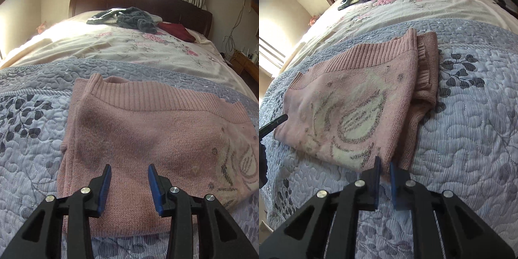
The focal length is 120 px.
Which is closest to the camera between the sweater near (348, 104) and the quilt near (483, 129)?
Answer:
the quilt
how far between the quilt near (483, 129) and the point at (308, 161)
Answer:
308 mm
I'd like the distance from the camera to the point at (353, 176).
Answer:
165 mm
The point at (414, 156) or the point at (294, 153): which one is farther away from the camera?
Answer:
the point at (294, 153)
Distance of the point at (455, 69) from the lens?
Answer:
160 mm
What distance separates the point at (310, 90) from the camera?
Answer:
243 mm
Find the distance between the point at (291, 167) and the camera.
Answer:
227 mm
